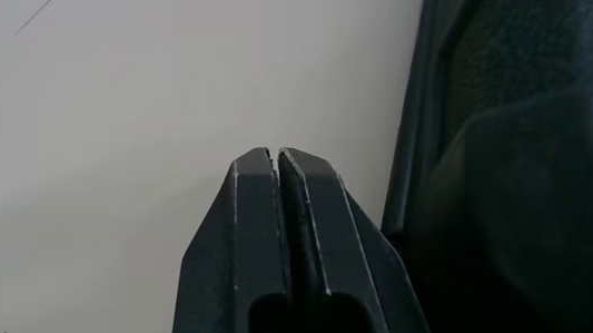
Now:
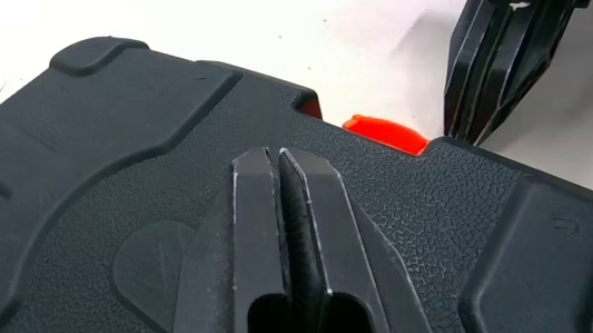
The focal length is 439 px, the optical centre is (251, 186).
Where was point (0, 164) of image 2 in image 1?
out of view
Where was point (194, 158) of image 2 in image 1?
out of view
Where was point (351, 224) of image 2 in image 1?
on the gripper
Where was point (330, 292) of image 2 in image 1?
on the gripper
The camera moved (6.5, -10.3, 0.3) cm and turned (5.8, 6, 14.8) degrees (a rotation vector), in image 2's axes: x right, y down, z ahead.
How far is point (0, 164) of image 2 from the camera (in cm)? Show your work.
Match in image 1: out of view, so can't triangulate
Estimated depth ≈ 14.7 cm
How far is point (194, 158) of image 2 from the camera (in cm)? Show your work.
Match in image 1: out of view, so can't triangulate
Estimated depth ≈ 12.9 cm
